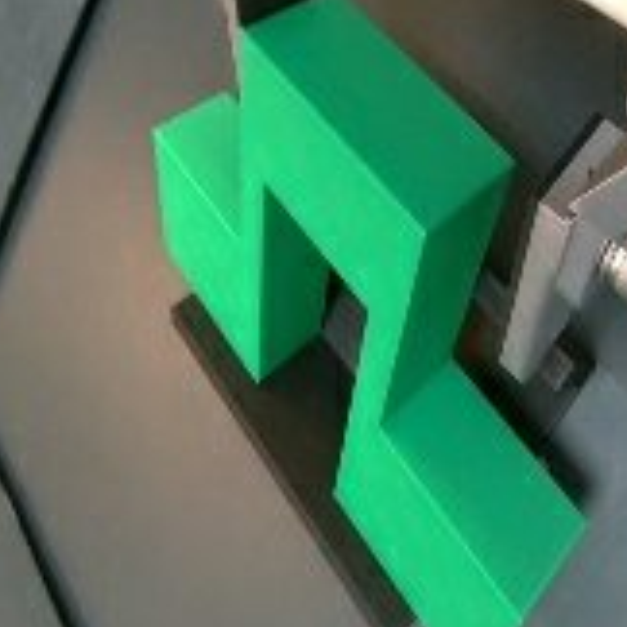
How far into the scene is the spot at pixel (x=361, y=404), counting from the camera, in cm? Maybe 16.1 cm.
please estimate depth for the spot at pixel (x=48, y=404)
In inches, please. The depth is 12.8 in.
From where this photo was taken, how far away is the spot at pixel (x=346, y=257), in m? I'd say 0.142 m.
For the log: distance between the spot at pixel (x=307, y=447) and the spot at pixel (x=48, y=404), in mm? Straight line: 182 mm.
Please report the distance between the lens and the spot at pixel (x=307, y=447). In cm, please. 20.6 cm.
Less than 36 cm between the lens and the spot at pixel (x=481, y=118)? yes
